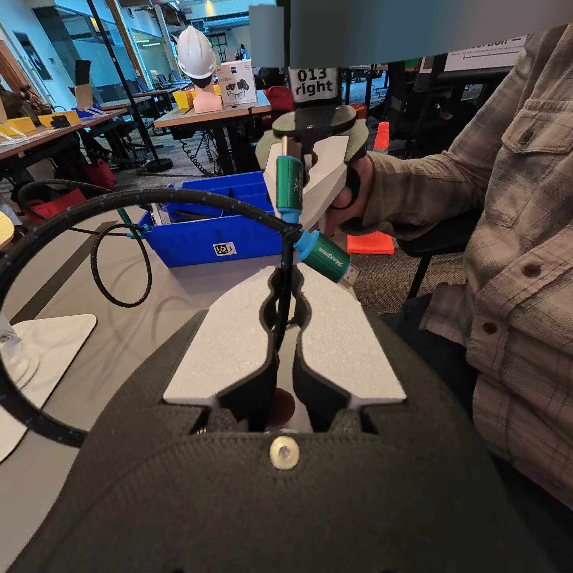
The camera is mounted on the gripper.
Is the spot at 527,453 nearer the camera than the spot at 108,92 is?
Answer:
yes
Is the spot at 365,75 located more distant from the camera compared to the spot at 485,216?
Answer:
yes
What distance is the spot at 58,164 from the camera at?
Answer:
2.53 meters
